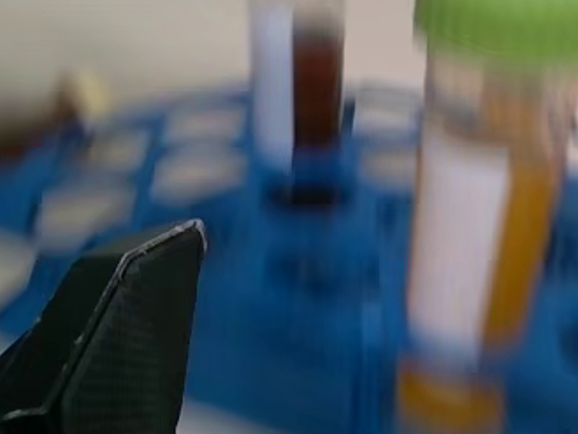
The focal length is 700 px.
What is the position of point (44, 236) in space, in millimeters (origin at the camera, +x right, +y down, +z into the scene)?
(-60, 5, 181)

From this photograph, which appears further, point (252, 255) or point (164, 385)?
point (252, 255)

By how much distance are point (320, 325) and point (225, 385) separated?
3.6 cm

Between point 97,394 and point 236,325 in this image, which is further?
point 236,325

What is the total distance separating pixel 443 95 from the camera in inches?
4.62

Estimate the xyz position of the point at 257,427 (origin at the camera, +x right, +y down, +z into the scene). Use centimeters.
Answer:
(-0.7, 5.3, 17.6)

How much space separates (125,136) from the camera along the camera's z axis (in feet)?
0.768

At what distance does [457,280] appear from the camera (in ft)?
0.433

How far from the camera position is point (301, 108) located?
20.5cm

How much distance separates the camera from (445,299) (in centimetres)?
13.6

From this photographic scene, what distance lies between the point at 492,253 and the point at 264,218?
0.076 metres

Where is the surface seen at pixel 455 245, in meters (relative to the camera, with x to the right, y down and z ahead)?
(0.032, 0.005, 0.128)

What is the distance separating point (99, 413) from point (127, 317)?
0.037 ft

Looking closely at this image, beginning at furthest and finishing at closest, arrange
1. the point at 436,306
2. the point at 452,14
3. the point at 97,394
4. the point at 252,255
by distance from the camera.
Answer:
the point at 252,255, the point at 436,306, the point at 452,14, the point at 97,394

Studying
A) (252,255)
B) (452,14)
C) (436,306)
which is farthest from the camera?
(252,255)

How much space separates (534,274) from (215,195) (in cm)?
9.3

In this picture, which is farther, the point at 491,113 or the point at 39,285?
the point at 39,285

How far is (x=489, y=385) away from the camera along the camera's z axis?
0.143m

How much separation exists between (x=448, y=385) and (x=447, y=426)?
1.4 cm

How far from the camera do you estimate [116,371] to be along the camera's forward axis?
0.074 m

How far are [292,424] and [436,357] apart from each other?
45 millimetres

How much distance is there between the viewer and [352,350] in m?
0.150

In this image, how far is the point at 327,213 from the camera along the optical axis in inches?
7.55
